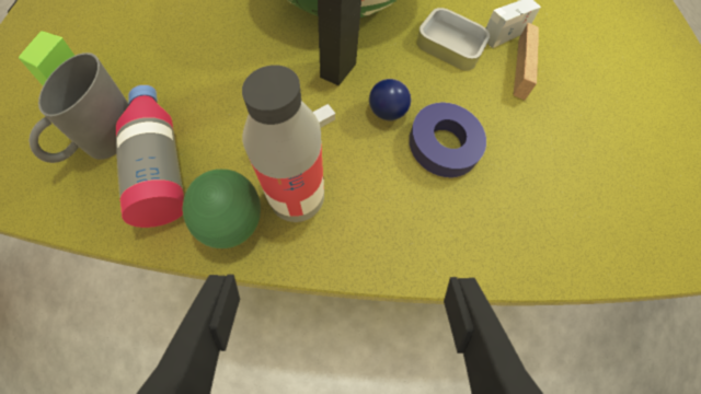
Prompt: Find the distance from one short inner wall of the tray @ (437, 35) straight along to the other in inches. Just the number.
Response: 2.6

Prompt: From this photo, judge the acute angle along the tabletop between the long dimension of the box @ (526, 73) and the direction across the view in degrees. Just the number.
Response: 70

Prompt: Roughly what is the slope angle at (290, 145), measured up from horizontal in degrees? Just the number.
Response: 69

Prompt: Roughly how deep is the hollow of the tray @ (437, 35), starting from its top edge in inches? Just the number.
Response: 0.7

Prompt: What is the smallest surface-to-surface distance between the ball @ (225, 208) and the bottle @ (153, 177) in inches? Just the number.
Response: 0.2

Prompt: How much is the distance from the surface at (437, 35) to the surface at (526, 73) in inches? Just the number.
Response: 4.5

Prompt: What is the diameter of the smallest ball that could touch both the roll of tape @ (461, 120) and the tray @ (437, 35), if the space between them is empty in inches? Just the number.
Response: 2.7

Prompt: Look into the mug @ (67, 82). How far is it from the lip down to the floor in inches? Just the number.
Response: 3.1

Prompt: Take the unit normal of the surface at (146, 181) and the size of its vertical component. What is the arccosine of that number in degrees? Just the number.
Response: 17

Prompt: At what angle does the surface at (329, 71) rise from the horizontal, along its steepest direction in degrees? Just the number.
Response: 90

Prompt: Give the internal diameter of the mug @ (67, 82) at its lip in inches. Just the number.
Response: 2.7

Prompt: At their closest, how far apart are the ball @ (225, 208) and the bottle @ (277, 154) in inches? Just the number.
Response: 0.2

